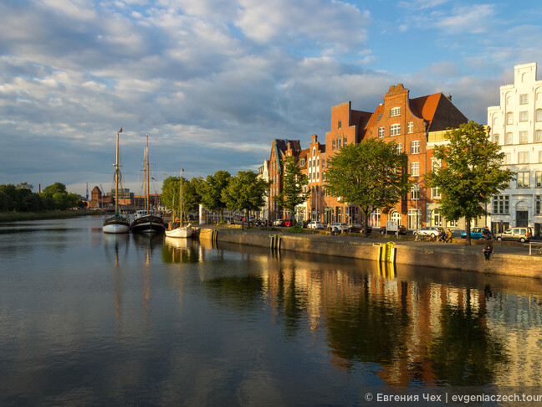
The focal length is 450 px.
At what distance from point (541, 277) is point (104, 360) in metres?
32.1

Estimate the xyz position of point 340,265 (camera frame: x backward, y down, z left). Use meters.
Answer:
(-47.09, 6.46, -7.33)

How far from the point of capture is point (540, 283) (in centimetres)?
3370

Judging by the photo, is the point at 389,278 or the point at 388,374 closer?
the point at 388,374

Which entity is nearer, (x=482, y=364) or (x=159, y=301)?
(x=482, y=364)

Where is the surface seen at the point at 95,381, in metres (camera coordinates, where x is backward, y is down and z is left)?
(-16.49, 6.49, 6.39)

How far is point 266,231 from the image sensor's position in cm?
7683

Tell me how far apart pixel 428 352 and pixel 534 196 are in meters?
51.1

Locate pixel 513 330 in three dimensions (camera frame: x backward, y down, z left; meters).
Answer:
(-22.67, 6.44, -12.29)

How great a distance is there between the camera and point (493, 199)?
64.0 metres

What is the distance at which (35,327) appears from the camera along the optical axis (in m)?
23.7

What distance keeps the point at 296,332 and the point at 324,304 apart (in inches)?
258

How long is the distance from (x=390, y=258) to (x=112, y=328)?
101 ft

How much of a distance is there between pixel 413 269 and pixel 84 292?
94.8 feet

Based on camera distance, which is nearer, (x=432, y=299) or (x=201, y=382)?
(x=201, y=382)

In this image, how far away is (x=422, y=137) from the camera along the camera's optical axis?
72.3 m

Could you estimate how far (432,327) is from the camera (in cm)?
2328

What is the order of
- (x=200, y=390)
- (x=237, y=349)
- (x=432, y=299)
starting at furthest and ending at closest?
(x=432, y=299) > (x=237, y=349) > (x=200, y=390)

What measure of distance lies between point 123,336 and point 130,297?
9.60 meters

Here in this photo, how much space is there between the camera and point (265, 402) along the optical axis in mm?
14776

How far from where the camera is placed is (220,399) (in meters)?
15.0

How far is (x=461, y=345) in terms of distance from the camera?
20.3 m

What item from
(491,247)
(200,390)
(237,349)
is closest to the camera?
(200,390)
